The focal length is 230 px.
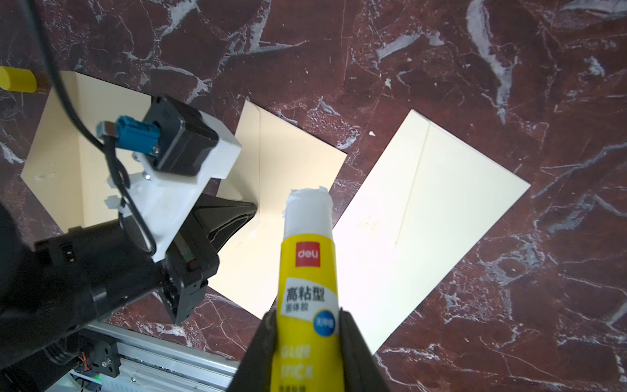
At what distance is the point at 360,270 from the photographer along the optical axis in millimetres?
248

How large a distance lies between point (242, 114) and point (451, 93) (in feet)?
0.614

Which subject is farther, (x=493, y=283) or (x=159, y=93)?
(x=159, y=93)

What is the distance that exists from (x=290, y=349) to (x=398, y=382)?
27.7cm

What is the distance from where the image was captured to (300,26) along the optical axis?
0.657ft

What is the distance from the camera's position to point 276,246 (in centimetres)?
26.4

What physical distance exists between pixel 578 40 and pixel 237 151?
0.245 m

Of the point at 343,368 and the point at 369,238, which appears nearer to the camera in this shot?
the point at 343,368

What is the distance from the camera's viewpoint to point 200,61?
0.746 ft

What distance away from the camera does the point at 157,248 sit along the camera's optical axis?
15.0 centimetres

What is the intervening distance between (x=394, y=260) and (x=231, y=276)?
0.194m

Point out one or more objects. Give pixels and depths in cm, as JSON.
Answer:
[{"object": "glue stick", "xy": [308, 273], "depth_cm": 9.0}]

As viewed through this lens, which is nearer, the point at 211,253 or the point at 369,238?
the point at 211,253

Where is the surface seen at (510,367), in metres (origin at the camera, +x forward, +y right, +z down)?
(0.242, 0.195, 0.158)

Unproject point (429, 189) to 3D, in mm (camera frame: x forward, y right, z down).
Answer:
(213, 104, -6)

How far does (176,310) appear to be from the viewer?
169 millimetres

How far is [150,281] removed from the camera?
16.2 centimetres

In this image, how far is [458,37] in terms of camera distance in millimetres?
179
